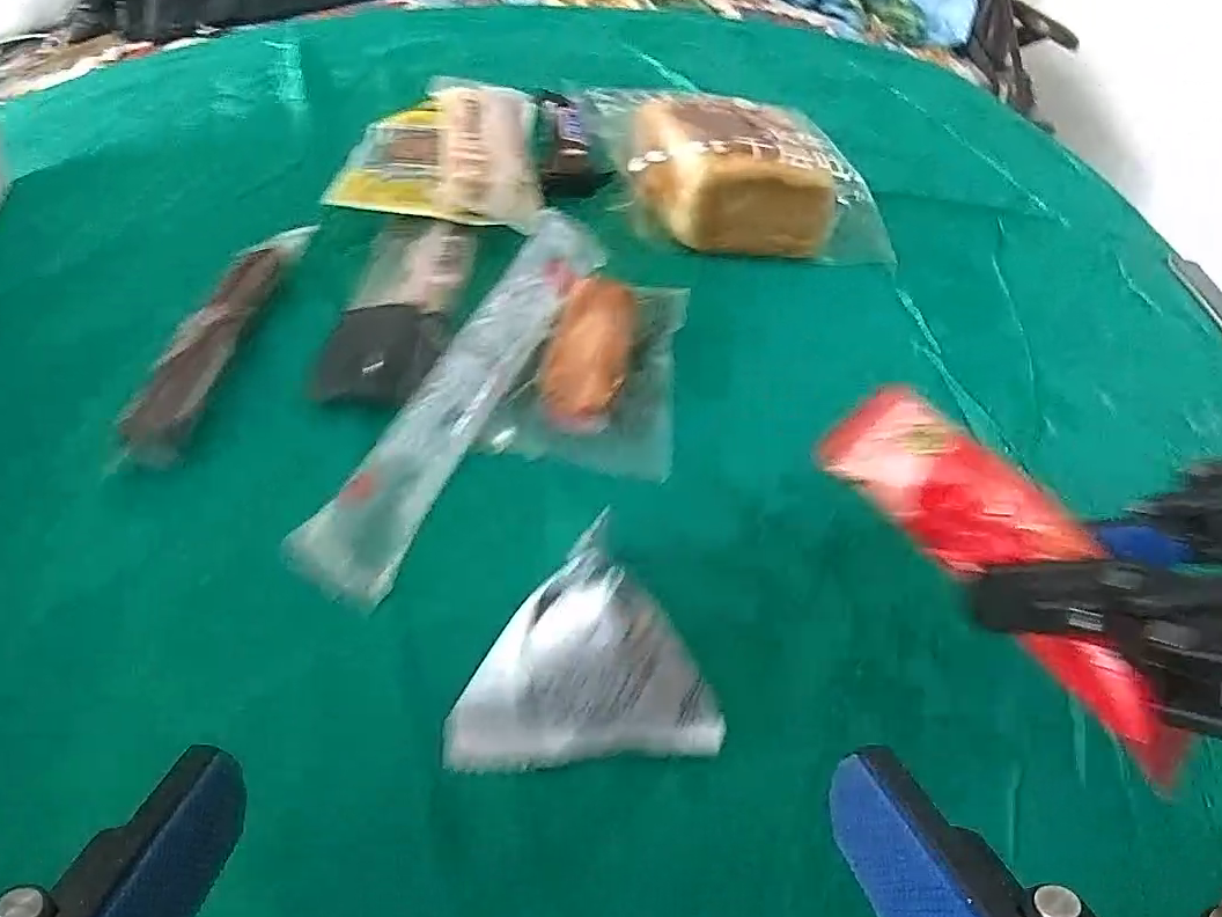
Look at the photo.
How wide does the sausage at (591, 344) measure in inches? 1.0 inches
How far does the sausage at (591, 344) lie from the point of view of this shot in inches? 8.1 inches
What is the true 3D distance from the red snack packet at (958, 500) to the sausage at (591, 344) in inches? 4.5 inches
